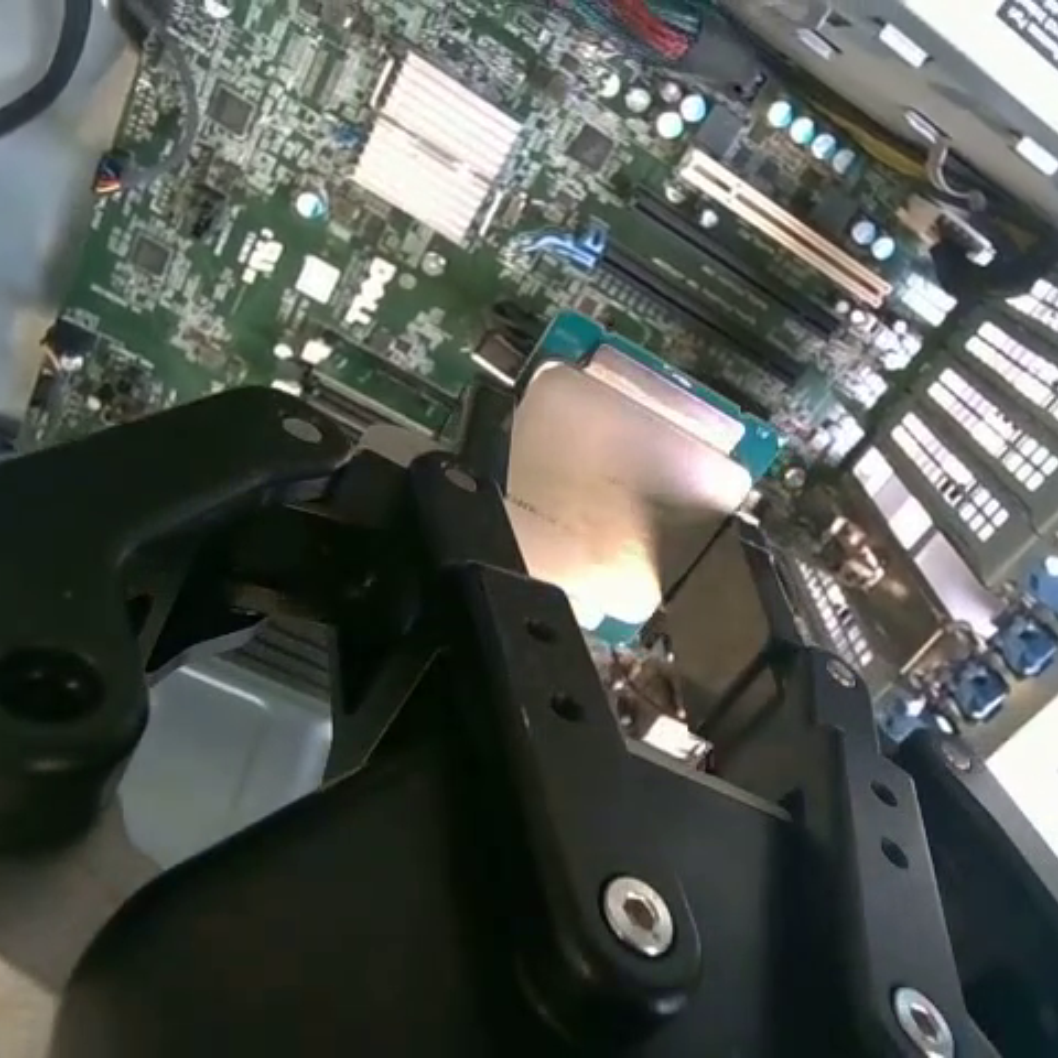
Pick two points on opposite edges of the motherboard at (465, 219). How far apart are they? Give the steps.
True size: about 28.3 cm
Edge pixels: (93, 220), (904, 218)
Size in the image = sqrt((904 - 93)^2 + (220 - 218)^2) = 811 px
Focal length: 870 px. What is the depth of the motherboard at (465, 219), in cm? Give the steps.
Depth = focal length * true size / size in the image = 870 * 28.3 / 811 = 30.4 cm
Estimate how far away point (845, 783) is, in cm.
8.9
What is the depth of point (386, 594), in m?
0.11
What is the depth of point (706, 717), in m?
0.13
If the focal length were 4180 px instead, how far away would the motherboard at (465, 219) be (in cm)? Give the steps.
Depth = focal length * true size / size in the image = 4180 * 28.3 / 811 = 145.9 cm
